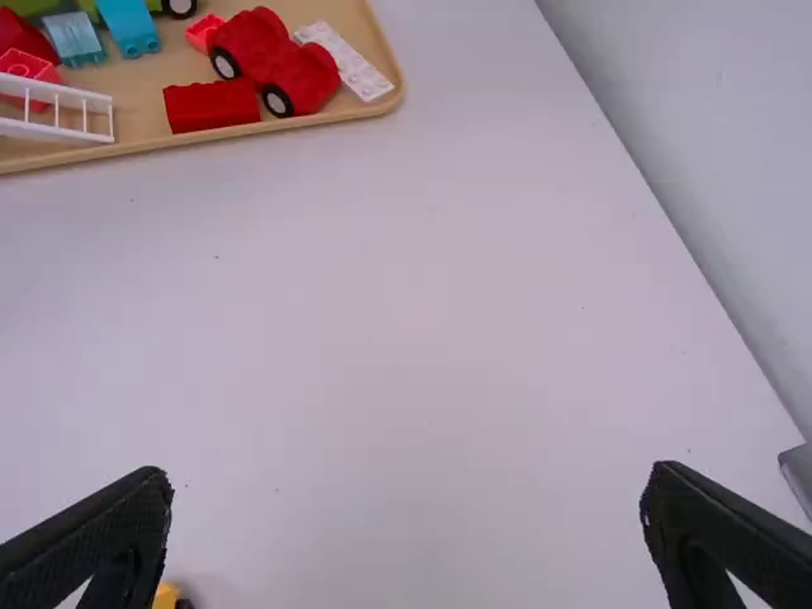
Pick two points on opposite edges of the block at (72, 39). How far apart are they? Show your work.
True span ≈ 3.1 cm
Edges: (56, 48), (95, 29)
Span in pixels = √((95 - 56)² + (48 - 29)²) = 43 px
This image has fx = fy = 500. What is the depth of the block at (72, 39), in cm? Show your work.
Distance from the camera = focal length · true span / span in pixels = 500 · 3.1 / 43 = 36.0 cm
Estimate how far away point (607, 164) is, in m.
0.422
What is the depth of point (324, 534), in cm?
26.9
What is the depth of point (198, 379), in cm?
29.5
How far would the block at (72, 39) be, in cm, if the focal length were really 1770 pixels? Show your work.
Distance from the camera = focal length · true span / span in pixels = 1770 · 3.1 / 43 = 127.6 cm
